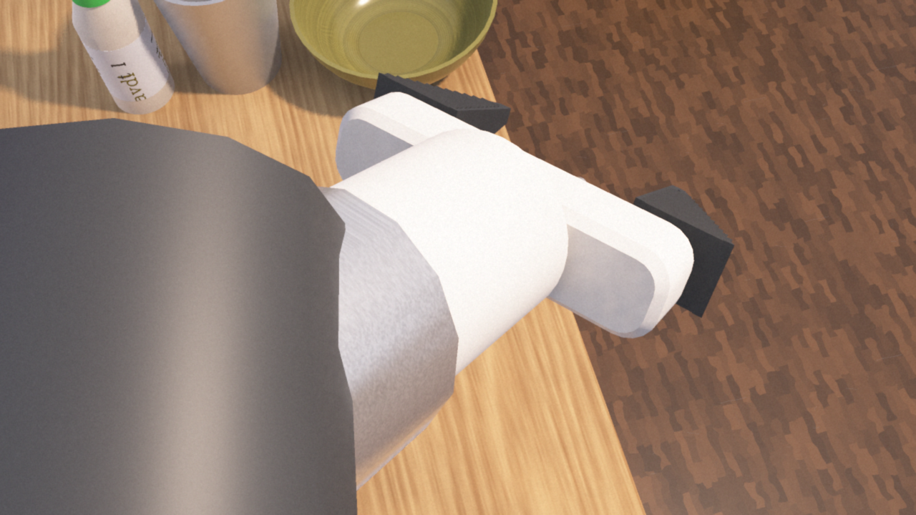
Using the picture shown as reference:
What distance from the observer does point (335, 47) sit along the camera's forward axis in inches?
26.88

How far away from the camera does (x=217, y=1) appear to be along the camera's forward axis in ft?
1.915

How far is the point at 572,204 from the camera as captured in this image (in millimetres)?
288

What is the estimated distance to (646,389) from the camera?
47.36 inches

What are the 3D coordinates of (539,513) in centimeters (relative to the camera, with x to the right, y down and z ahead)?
(4.5, 14.2, 53.7)

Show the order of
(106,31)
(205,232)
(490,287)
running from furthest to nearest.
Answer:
(106,31)
(490,287)
(205,232)

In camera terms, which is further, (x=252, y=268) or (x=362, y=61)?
(x=362, y=61)

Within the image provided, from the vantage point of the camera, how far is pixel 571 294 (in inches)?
11.54

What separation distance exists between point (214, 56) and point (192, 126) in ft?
0.189

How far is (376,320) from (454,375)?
0.035 metres

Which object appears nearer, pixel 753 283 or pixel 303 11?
pixel 303 11

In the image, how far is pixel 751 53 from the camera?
1.449 meters

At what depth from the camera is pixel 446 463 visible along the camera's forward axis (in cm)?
55.1

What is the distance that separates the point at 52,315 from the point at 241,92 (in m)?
0.540

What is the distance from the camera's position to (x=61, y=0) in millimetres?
725

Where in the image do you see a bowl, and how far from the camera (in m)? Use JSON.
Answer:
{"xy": [391, 36], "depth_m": 0.696}

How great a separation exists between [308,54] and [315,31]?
0.026 m

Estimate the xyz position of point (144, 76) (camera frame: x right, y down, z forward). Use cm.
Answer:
(-20.8, -12.1, 64.4)
